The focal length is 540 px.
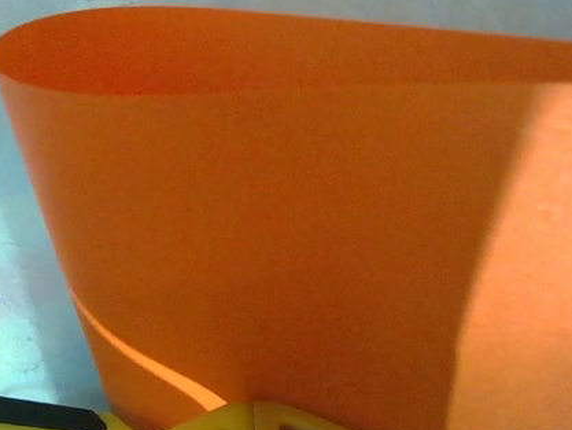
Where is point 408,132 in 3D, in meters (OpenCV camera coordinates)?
(0.013, -0.009, 0.057)

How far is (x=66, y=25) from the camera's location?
9.2 cm

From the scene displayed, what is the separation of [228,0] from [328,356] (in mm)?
52

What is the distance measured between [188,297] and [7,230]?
97 mm

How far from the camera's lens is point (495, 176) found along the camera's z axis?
0.176ft

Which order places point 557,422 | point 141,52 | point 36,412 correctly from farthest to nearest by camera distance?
point 36,412
point 141,52
point 557,422

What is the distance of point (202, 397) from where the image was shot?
9.7 cm

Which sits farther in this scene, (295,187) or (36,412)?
(36,412)

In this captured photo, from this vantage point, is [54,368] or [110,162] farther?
[54,368]

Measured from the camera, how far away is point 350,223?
65 mm

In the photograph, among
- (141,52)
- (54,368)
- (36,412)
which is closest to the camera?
(141,52)

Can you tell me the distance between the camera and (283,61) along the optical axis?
68 millimetres

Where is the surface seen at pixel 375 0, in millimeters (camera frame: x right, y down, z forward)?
(10, -24, 62)

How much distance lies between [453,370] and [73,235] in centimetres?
7.5

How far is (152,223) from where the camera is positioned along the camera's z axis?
0.086 m

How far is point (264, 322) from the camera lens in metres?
0.079

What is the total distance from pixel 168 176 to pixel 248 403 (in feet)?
0.131

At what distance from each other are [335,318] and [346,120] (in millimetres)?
26

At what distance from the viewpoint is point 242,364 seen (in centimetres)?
8.6

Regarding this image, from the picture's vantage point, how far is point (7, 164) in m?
0.145

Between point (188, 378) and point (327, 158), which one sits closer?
point (327, 158)

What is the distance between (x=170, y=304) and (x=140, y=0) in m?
0.052

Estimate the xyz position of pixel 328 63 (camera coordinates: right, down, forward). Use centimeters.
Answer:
(0.5, -1.8, 6.5)
